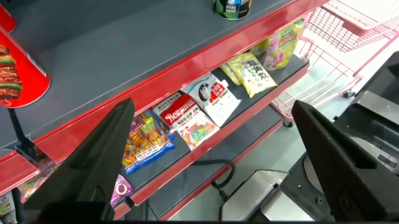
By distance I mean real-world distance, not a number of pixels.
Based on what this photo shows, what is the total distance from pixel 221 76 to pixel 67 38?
0.581m

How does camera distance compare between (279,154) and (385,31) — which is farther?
(279,154)

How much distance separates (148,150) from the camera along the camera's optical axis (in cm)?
62.8

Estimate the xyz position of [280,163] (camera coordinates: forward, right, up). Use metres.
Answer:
(1.208, 0.483, -0.286)

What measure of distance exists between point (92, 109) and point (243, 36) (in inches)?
10.40

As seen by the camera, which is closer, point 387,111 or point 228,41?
point 228,41

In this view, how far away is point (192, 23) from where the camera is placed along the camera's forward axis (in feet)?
1.141

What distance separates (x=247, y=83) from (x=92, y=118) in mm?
626

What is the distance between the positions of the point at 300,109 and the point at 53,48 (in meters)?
0.359

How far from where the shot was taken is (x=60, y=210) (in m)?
0.061

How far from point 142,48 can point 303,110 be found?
268mm

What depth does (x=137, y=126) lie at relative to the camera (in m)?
0.665

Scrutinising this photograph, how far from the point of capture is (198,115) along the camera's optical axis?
0.695 m

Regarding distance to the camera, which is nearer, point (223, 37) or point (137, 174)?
point (223, 37)

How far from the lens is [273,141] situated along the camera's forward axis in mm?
1268

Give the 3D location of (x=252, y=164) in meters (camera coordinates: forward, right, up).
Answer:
(1.186, 0.311, -0.285)

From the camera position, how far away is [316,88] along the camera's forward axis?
1.411 metres

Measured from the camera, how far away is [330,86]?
143.1 cm

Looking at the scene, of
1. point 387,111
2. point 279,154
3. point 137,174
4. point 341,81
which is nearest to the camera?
point 387,111

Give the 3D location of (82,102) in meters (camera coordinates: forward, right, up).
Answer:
(0.262, -0.150, 0.017)

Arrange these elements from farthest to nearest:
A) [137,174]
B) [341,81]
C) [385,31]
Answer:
[341,81], [385,31], [137,174]

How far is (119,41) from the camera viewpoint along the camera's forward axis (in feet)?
1.066

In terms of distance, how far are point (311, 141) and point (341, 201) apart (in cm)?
3.1
